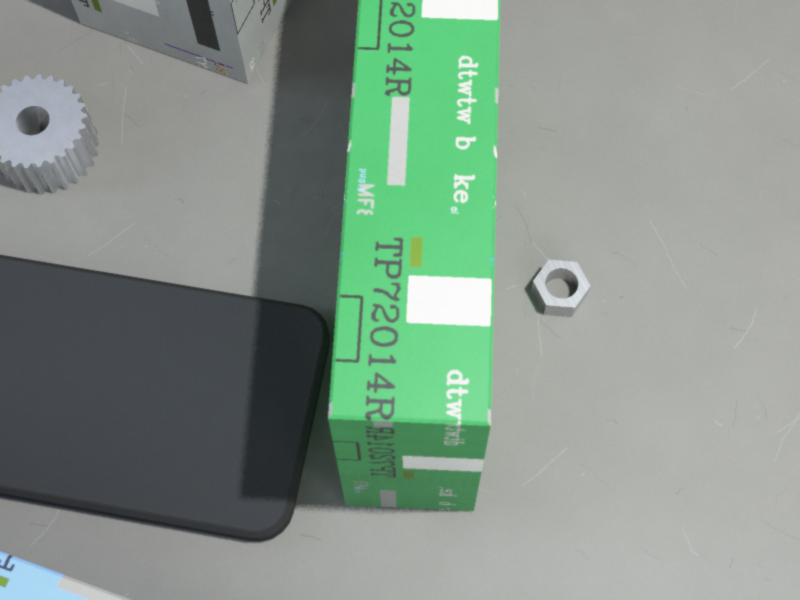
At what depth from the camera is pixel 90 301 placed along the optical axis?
16.33 inches

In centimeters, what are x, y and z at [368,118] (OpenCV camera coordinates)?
(-0.8, -4.9, 34.4)

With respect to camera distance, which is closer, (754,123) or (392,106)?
(392,106)

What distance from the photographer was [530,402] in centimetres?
40.9

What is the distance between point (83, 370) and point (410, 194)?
0.134 m

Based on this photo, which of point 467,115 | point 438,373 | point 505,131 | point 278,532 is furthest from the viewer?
point 505,131

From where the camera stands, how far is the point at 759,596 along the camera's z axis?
1.265 feet

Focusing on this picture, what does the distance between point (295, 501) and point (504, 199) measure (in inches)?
4.91

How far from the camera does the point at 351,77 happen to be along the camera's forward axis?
0.456 m

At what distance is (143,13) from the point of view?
1.440 ft

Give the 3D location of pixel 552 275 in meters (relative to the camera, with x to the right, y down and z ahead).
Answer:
(0.050, -0.008, 0.422)

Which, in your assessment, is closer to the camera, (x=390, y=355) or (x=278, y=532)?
(x=390, y=355)

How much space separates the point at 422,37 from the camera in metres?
0.353

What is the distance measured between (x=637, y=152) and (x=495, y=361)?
3.61 inches

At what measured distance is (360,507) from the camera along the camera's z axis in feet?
1.302

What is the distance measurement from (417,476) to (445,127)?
0.097 m

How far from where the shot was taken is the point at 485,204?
334 mm

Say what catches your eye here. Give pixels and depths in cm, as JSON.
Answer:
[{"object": "nut", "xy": [564, 273], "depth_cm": 42.1}, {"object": "gear", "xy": [44, 135], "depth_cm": 42.6}]
